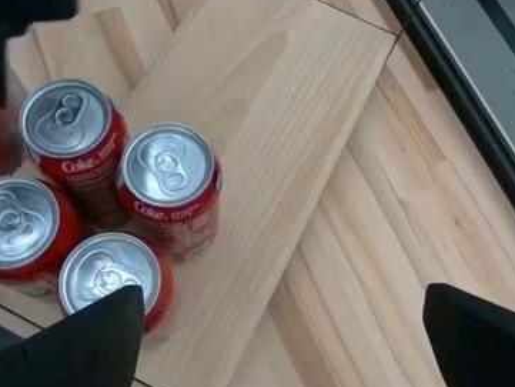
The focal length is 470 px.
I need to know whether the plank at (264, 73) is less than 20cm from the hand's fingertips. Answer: No.
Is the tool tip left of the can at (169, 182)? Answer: No.
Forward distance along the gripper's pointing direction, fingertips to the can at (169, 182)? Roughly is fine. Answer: 17cm.
